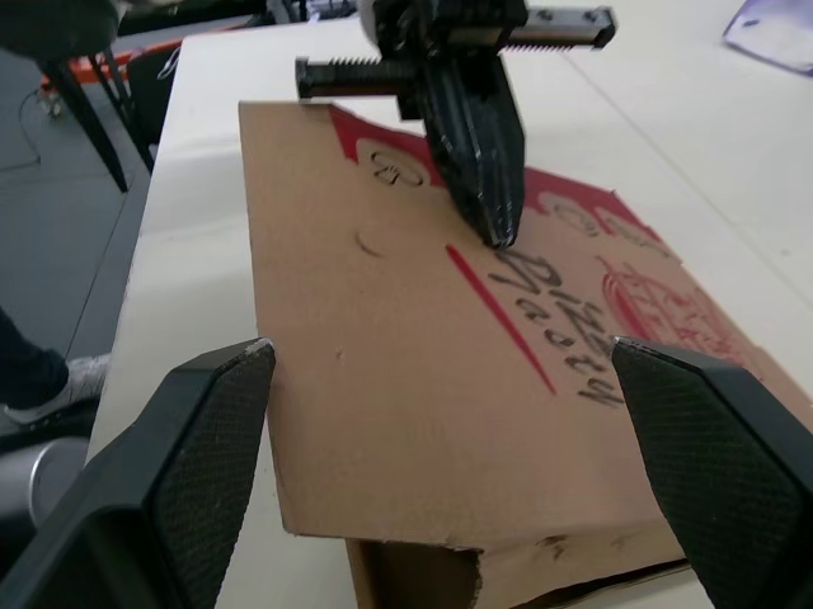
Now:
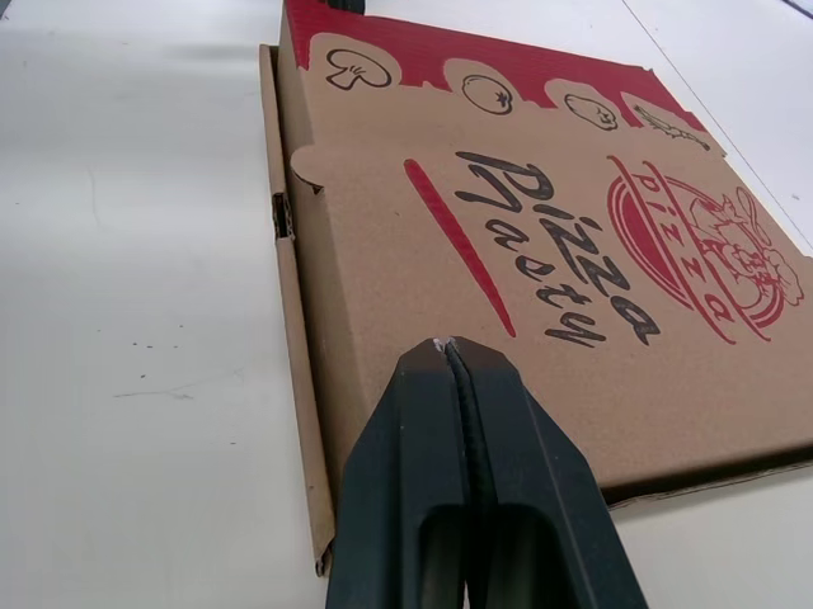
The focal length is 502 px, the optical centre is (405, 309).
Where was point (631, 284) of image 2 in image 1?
hidden
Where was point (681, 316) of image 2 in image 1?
hidden
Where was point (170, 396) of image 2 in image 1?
hidden
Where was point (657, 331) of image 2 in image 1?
hidden
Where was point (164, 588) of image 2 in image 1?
out of view
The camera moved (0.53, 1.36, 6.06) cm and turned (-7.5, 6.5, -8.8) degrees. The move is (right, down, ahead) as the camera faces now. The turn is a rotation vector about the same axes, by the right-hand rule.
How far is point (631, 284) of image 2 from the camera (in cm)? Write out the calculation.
Same point in image 1: hidden, so can't triangulate
Estimated depth ≈ 14.5 cm
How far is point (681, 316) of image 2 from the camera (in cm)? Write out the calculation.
Same point in image 1: hidden, so can't triangulate
Estimated depth ≈ 14.5 cm
